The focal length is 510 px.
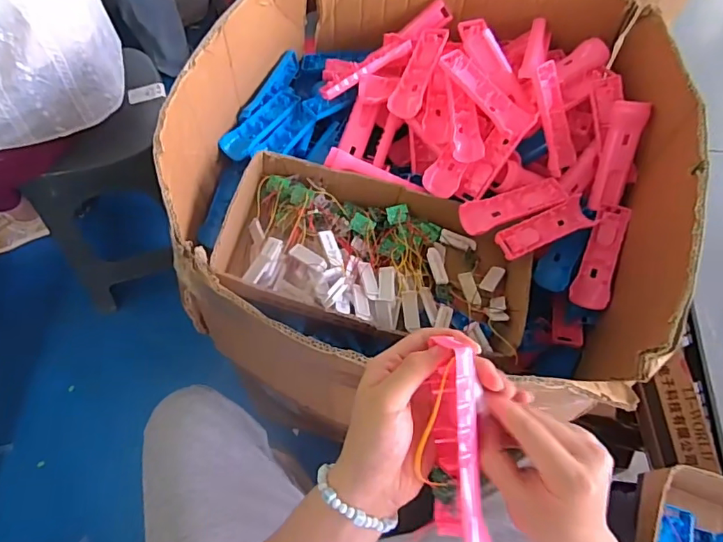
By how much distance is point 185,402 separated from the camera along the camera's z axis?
711mm

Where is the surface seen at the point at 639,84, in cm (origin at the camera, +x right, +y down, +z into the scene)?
(40.8, -27.4, 77.6)

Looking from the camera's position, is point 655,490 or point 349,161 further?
point 349,161

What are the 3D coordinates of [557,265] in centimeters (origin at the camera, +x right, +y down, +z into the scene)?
(28.8, -0.7, 76.8)

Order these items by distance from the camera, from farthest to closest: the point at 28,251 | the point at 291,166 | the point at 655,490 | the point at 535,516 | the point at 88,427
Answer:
the point at 28,251
the point at 88,427
the point at 291,166
the point at 655,490
the point at 535,516

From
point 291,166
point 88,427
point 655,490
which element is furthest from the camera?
point 88,427

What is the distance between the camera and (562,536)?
331 millimetres

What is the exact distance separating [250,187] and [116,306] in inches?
29.58

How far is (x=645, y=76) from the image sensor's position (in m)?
0.76

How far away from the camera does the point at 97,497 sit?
1.13 meters

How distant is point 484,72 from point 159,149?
0.47 metres

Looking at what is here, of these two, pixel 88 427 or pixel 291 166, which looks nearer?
pixel 291 166

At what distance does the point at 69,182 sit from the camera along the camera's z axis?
0.98 metres

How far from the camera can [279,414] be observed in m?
0.99

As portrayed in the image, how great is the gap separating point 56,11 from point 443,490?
0.84m

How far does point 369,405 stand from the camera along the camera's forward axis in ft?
1.12

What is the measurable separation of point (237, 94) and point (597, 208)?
0.58 meters

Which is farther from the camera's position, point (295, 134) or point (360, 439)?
point (295, 134)

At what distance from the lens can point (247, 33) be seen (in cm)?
75.3

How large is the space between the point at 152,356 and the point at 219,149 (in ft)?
2.37

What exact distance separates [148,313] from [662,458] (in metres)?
1.17

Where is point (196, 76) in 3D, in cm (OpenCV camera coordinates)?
(-22.3, -26.1, 67.3)

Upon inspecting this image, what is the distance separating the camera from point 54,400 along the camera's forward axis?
120.3 cm
